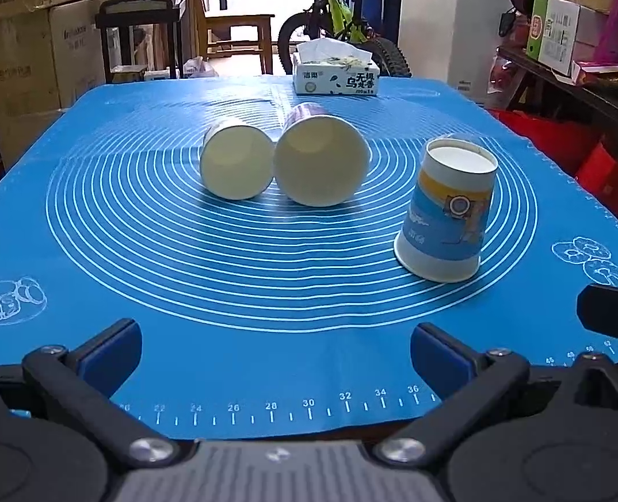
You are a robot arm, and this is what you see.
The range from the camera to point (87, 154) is 44.6 cm.
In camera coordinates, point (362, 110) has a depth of 59.1 cm.
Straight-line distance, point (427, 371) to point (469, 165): 17.1 cm.
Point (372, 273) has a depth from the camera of 30.3 cm.
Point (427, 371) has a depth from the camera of 13.2 cm.
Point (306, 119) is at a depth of 33.1 cm.
